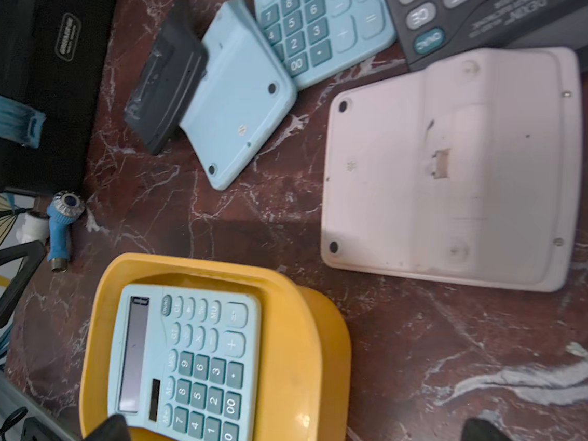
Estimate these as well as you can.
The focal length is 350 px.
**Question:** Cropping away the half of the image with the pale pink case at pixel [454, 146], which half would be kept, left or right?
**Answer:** left

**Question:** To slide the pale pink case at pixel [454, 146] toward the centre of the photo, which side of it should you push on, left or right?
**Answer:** right

